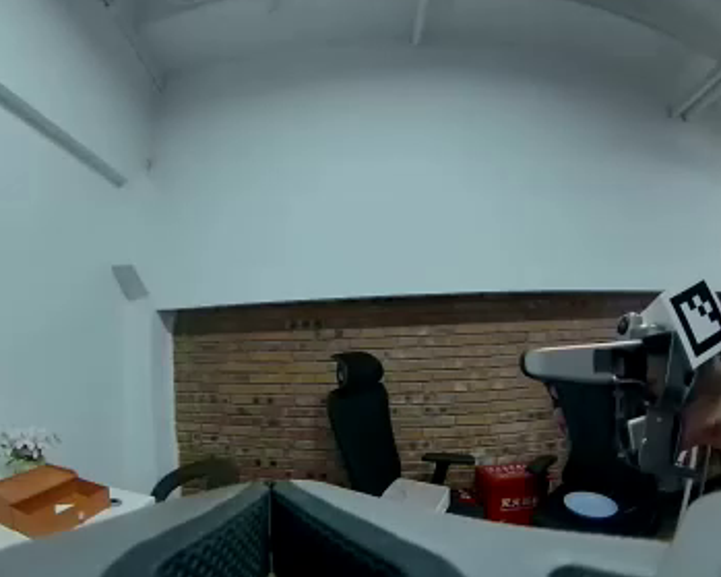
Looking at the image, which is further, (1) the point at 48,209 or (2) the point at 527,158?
(2) the point at 527,158

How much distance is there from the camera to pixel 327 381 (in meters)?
1.607

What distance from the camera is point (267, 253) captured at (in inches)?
61.70

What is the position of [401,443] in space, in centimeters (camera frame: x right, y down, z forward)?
(25.0, 80.2, 157.0)

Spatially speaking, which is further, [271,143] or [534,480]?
[271,143]

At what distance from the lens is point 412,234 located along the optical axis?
5.404 ft

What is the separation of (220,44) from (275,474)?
270.6 cm

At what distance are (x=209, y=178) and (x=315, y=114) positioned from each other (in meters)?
0.720

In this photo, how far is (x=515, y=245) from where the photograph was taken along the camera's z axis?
1.689 m

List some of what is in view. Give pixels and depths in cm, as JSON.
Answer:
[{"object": "orange box", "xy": [44, 501], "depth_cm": 40.5}]

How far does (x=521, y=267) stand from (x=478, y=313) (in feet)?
1.067

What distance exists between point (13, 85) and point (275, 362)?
1763 mm

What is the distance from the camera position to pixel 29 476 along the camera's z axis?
1.422ft

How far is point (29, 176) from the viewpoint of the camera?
2.544ft

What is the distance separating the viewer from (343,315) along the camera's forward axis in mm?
1681

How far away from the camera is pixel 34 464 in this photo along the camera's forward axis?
49.5cm

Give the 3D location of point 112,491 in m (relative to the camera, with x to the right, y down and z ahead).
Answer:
(-0.701, 0.603, 0.606)

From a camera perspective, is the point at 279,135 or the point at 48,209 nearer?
the point at 48,209
